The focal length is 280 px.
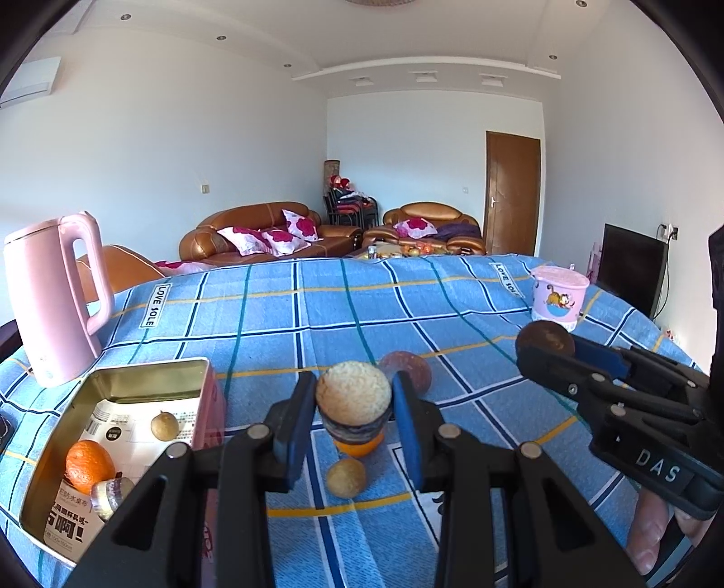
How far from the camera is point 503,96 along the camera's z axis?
2839 millimetres

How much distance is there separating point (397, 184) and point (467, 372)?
428.0 cm

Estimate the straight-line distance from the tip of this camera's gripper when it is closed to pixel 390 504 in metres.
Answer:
0.10

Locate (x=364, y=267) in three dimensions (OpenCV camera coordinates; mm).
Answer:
(17, -69, 453)

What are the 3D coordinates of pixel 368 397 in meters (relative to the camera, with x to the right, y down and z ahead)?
(0.006, 0.037, 0.112)

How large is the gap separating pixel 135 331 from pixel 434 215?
3.80 m

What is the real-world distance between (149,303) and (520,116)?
483.4 centimetres

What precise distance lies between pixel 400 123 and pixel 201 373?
4.61 meters

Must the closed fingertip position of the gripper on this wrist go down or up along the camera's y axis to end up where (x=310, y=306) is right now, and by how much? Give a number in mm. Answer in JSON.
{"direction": "up", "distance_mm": 38}

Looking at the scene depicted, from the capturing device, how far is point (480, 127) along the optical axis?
3215mm

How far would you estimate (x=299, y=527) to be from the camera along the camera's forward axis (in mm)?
127

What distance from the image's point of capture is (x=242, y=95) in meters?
2.30

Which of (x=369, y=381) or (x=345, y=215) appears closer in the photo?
(x=369, y=381)

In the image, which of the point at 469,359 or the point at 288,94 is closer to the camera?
the point at 469,359

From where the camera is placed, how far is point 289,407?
0.09 meters

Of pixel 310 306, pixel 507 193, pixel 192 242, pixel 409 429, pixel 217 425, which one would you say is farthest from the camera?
pixel 507 193

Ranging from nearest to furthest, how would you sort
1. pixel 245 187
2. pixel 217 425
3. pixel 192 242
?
pixel 217 425 → pixel 192 242 → pixel 245 187

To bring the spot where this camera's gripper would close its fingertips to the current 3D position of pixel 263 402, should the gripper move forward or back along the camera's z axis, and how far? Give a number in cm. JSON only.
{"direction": "forward", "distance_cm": 10.4}

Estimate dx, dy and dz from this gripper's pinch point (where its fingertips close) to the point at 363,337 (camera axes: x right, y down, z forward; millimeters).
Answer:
(12, 0, 210)

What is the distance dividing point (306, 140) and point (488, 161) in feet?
9.14

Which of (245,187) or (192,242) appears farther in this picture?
(245,187)

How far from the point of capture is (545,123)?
2.73m

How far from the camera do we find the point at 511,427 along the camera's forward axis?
195mm

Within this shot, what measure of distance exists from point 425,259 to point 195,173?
104.39 inches

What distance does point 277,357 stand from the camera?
300mm

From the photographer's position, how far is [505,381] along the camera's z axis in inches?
9.80

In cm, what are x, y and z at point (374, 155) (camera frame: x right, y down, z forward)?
(32.6, -247.0, 395.2)
